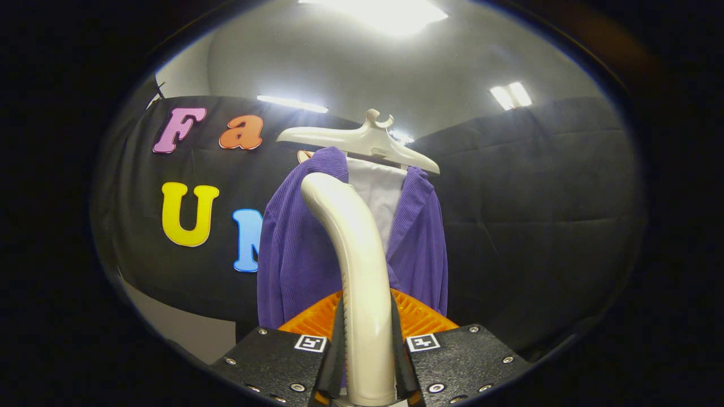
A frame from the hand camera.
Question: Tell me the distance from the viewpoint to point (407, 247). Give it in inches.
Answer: 12.4 inches

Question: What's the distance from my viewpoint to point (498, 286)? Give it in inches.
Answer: 20.5 inches

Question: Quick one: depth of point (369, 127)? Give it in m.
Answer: 0.360 meters

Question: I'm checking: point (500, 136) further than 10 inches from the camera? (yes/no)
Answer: yes

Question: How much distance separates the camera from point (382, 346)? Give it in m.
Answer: 0.076 meters

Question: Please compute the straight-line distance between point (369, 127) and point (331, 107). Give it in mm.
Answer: 2601 millimeters

